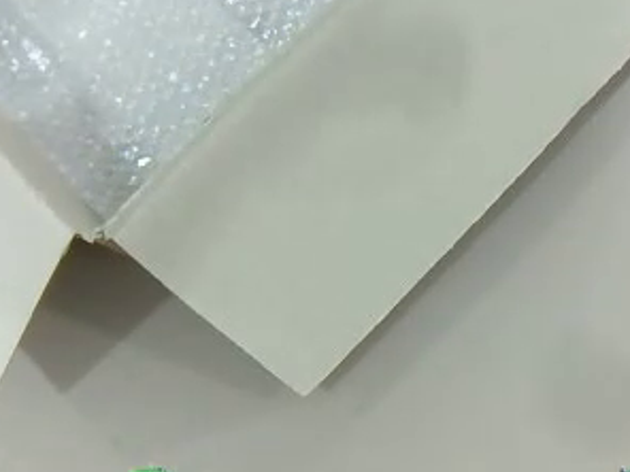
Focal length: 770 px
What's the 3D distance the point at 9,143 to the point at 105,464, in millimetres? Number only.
178
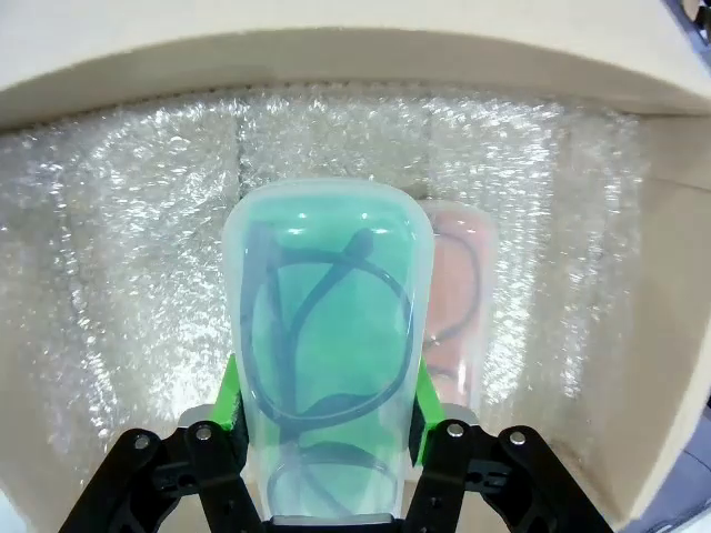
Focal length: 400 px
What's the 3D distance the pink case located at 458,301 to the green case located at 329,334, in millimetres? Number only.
108
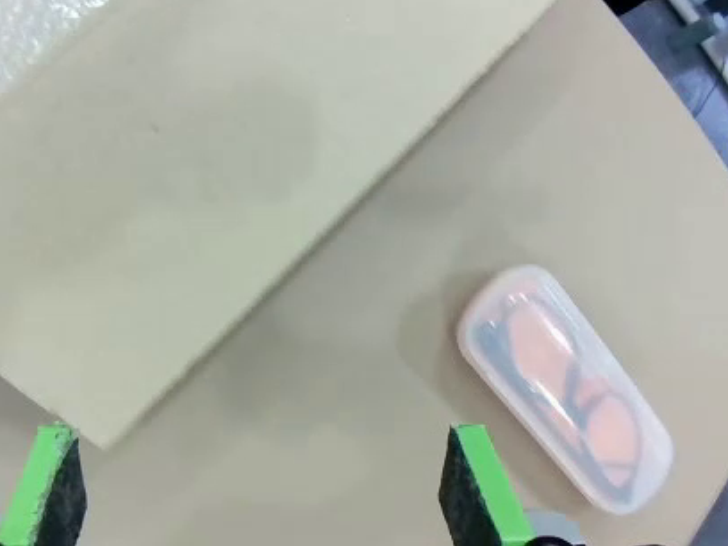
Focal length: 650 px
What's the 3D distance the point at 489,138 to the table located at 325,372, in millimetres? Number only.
154
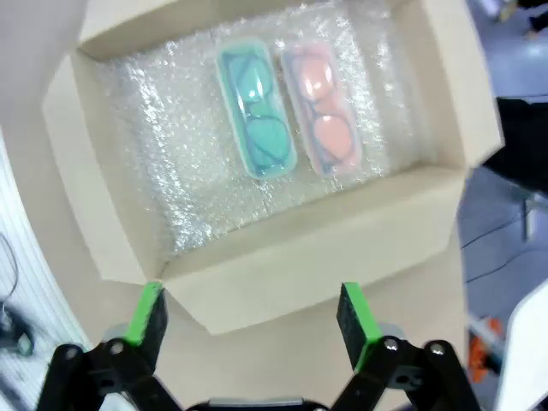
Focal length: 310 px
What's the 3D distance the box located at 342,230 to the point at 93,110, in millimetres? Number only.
268
